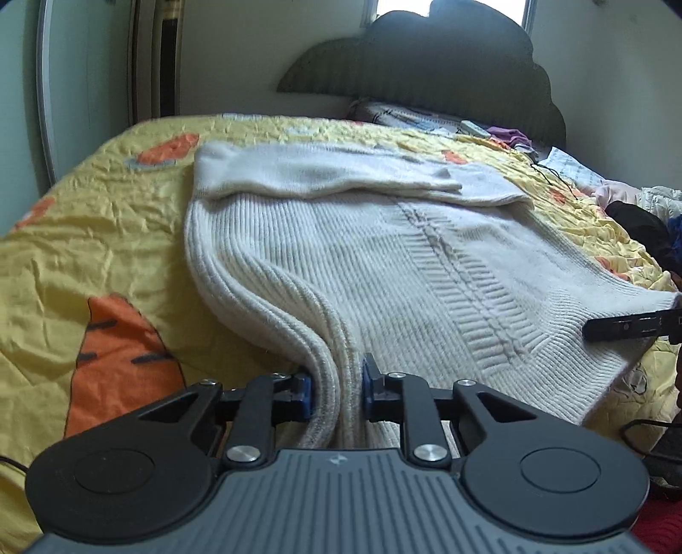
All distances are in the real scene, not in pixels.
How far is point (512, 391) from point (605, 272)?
302 mm

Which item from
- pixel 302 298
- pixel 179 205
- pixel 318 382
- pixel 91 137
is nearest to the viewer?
pixel 318 382

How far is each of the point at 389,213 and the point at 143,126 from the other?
2.226 feet

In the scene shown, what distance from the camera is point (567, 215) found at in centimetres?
54.4

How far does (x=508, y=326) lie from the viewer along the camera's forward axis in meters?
0.24

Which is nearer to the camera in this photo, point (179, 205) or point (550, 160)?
point (179, 205)

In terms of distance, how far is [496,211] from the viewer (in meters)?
0.45

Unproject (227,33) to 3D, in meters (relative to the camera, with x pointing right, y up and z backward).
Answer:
(-0.525, 1.201, -1.114)

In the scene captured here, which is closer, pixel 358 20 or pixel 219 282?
pixel 219 282

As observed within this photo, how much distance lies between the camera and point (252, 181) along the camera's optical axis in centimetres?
34.0

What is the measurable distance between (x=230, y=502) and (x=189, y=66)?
170.3 cm

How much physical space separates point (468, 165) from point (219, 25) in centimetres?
140.0

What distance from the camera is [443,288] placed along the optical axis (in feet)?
0.88

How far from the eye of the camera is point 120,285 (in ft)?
0.71

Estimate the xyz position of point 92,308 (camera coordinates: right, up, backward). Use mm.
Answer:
(-182, -19, -186)

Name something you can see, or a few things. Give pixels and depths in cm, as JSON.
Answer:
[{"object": "yellow carrot-print quilt", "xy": [85, 213], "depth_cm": 28.5}, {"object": "headboard", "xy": [426, 64], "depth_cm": 141.4}]

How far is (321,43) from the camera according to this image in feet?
4.16

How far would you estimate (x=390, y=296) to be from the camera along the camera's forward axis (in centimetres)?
24.8
